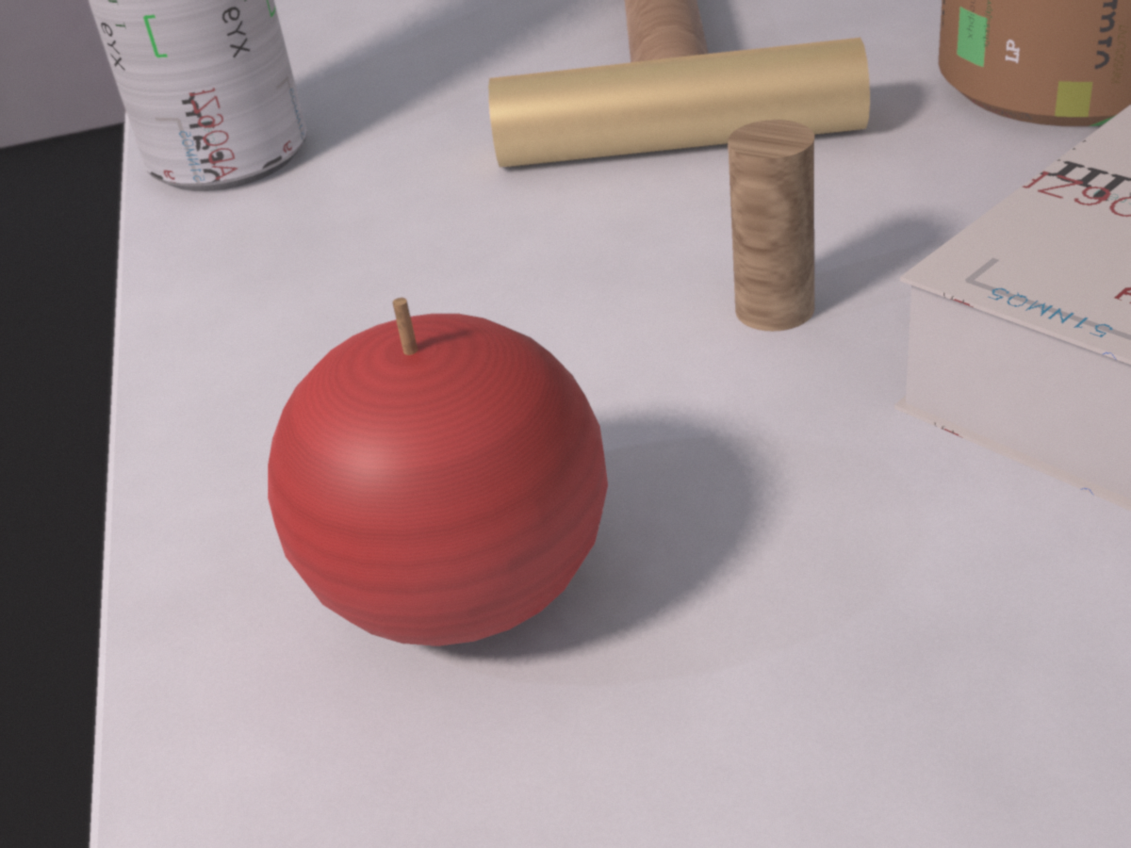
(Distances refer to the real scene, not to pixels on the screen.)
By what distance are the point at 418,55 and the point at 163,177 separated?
4.61 inches

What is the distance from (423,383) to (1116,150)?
7.05 inches

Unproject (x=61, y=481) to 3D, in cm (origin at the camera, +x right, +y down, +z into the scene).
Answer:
(-68.1, 7.7, 180.1)

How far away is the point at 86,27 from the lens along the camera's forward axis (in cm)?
261.6

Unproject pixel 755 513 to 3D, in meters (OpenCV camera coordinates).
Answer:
(0.039, 0.018, 0.273)

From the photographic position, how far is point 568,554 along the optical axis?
0.233 m

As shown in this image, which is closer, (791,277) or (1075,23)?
(791,277)

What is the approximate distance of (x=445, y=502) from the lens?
21.7 centimetres

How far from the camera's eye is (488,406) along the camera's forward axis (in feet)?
0.730

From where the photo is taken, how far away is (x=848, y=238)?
353 mm

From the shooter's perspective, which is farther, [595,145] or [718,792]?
[595,145]

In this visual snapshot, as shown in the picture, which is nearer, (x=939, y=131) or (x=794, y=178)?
(x=794, y=178)

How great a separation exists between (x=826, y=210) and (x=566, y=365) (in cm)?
9.5

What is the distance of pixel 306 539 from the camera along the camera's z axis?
0.227 metres

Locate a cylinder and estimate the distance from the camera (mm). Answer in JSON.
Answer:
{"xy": [773, 223], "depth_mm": 305}

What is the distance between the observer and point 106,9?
1.263ft

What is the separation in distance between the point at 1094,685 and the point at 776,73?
0.709 feet

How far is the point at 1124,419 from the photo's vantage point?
0.831 feet
